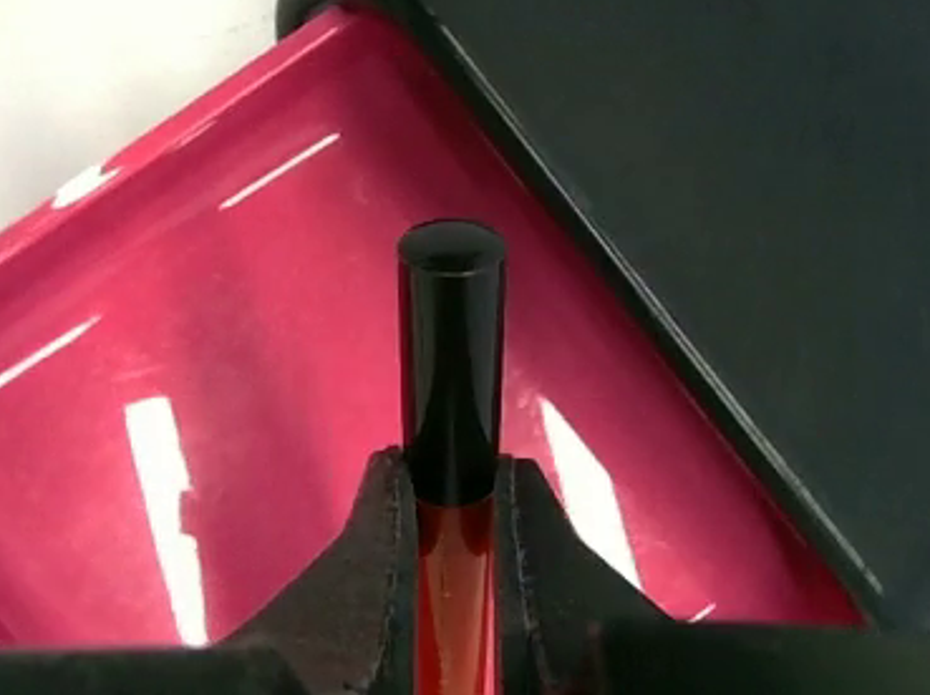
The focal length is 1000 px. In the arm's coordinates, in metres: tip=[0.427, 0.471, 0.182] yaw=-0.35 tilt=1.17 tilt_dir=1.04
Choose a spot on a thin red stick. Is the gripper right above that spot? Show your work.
Thin red stick: at (452, 368)
Spot straight below the gripper: (223, 555)
Offset right in the image ≈ -0.013 m (measured in the arm's xy plane; from this camera angle, the point appears right of the landing spot)
Offset up in the image ≈ 0.008 m
Image right, in the arm's axes = (cos(yaw), sin(yaw)) = (cos(-0.35), sin(-0.35)) = (0.939, -0.343)
Image up, in the arm's axes = (-sin(yaw), cos(yaw)) = (0.343, 0.939)
Move = offset right * image right + offset up * image up = -0.013 * (0.939, -0.343) + 0.008 * (0.343, 0.939) = (-0.009, 0.012) m
New position = tip + move = (0.427, 0.471) + (-0.009, 0.012) = (0.418, 0.483) m
Distance to move = sqrt((-0.009)^2 + 0.012^2) = 0.015 m
Lined up (within 0.02 m)? 0.015 < 0.02, so yes
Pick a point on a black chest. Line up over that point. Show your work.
Black chest: at (832, 91)
Spot straight below the gripper: (223, 555)
Offset right in the image ≈ 0.089 m
Offset up in the image ≈ 0.086 m
Image right, in the arm's axes = (cos(yaw), sin(yaw)) = (cos(-0.35), sin(-0.35)) = (0.939, -0.343)
Image up, in the arm's axes = (-sin(yaw), cos(yaw)) = (0.343, 0.939)
Move = offset right * image right + offset up * image up = 0.089 * (0.939, -0.343) + 0.086 * (0.343, 0.939) = (0.113, 0.050) m
New position = tip + move = (0.427, 0.471) + (0.113, 0.050) = (0.540, 0.521) m
Distance to move = sqrt(0.113^2 + 0.050^2) = 0.124 m
Lined up before moving (within 0.02 m)? 0.124 >= 0.02, so no
